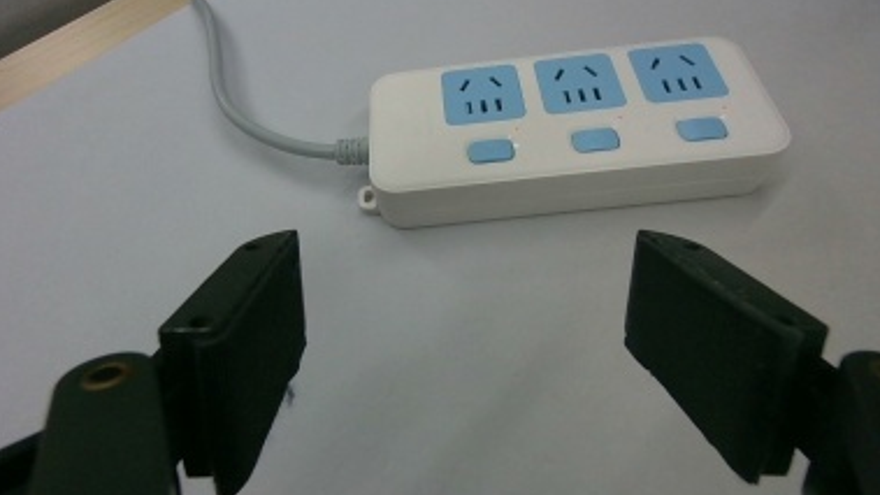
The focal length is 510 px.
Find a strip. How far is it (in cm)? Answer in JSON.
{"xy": [579, 128], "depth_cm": 20.7}
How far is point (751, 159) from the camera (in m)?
0.195
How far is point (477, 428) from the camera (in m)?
0.177
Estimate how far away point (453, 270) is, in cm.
21.2
